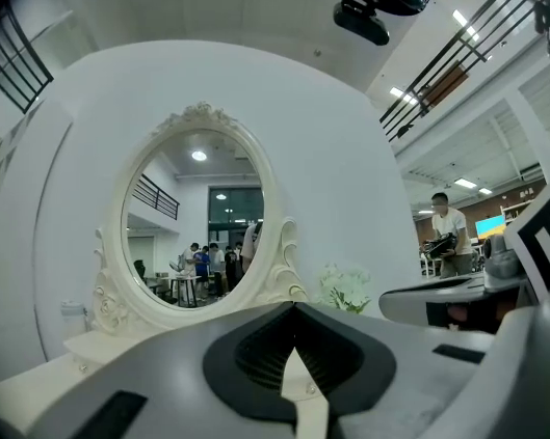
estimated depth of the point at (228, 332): 2.6 inches.
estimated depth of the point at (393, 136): 103.5 inches.
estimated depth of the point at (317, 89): 26.7 inches.
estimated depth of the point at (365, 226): 19.8 inches.
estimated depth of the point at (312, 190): 19.8 inches.
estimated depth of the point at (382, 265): 18.7 inches.
